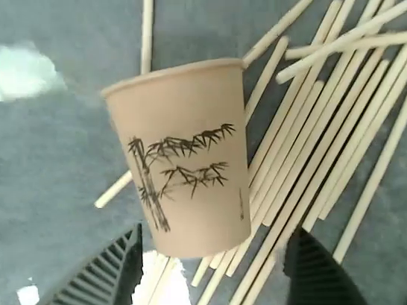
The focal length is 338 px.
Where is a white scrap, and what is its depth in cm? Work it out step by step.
Position in the image: (17, 70)
Endpoints: (16, 44), (25, 97)
Apparent size = √((25 - 16)² + (97 - 44)²) = 54 px
Physical size ≈ 2.8 cm
Distance from the camera = focal length · physical size / apparent size = 338 · 2.8 / 54 = 17.5 cm
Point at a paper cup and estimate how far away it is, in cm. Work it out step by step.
Position in the image: (181, 171)
Endpoints: (169, 67), (208, 256)
Apparent size = √((208 - 169)² + (256 - 67)²) = 193 px
Physical size ≈ 8.0 cm
Distance from the camera = focal length · physical size / apparent size = 338 · 8.0 / 193 = 14.0 cm
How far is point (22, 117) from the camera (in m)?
0.190
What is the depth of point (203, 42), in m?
0.177
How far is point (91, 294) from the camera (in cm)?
9.2
